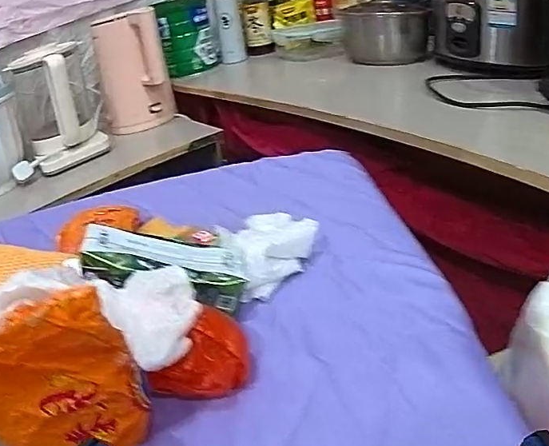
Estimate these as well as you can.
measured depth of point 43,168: 32.3 inches.
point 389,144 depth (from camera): 28.4 inches.
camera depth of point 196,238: 17.0 inches.
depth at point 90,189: 30.2 inches.
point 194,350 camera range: 11.4 inches.
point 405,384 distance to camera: 11.6 inches.
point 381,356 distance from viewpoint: 12.6 inches.
